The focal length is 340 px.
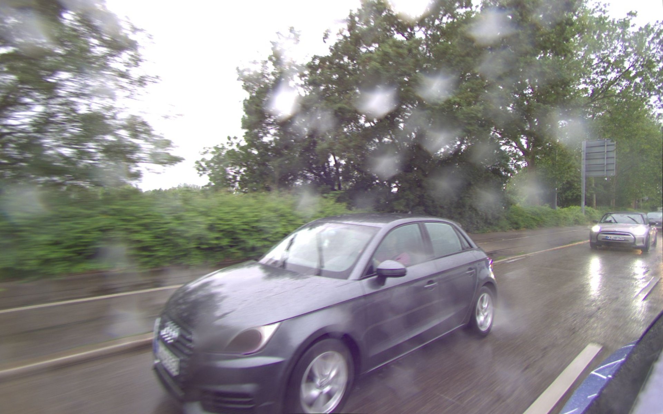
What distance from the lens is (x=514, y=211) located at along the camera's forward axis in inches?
869

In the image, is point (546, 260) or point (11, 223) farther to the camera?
point (546, 260)

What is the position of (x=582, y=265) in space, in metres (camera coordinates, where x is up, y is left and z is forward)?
(-1.56, -6.58, 8.85)

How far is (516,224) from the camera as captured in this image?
68.5 ft

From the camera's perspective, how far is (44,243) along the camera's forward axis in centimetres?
612

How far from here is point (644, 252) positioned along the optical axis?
11.9 m

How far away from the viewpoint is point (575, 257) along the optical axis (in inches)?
408

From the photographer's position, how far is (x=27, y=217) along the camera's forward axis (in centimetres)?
613

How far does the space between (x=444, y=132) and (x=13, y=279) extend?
14.5 meters

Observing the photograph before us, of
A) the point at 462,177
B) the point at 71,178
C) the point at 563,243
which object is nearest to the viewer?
the point at 71,178

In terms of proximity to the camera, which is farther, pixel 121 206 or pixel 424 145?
pixel 424 145

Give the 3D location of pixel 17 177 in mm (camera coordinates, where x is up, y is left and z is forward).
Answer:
(578, 7206, 7977)

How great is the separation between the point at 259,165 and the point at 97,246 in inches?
525

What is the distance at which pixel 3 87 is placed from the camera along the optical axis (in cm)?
657

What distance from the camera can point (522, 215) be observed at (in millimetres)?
21788

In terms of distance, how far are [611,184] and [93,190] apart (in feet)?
181

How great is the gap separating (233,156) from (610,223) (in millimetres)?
17091

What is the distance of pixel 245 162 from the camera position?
60.9 feet

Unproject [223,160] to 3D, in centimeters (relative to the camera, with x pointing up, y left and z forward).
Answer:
(235, 596, 1975)

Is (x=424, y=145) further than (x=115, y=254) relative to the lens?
Yes

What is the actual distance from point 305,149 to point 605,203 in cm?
4817

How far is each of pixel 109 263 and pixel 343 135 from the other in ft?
27.0

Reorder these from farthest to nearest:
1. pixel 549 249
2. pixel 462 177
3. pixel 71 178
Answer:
pixel 462 177 > pixel 549 249 > pixel 71 178
